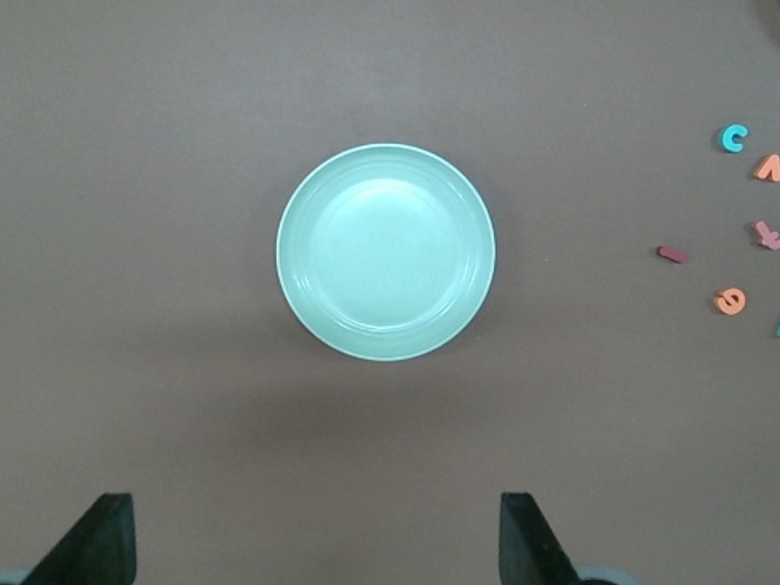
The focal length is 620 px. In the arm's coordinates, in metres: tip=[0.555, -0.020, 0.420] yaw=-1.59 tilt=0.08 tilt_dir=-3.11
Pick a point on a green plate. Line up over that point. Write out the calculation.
Green plate: pixel (387, 240)
Going straight down, the gripper lands at: (345, 265)
Offset right in the image ~ 0.040 m
Offset up in the image ~ 0.023 m
Image right, in the arm's axes = (cos(yaw), sin(yaw)) = (cos(-1.59), sin(-1.59)) = (-0.019, -1.000)
Image up, in the arm's axes = (-sin(yaw), cos(yaw)) = (1.000, -0.019)
Move = offset right * image right + offset up * image up = 0.040 * (-0.019, -1.000) + 0.023 * (1.000, -0.019) = (0.022, -0.040) m
Goal = tip + move = (0.555, -0.020) + (0.022, -0.040) = (0.577, -0.060) m
Length of the move = sqrt(0.022**2 + (-0.040)**2) = 0.046 m
Lined up before the move (within 0.02 m)? 0.046 >= 0.02, so no
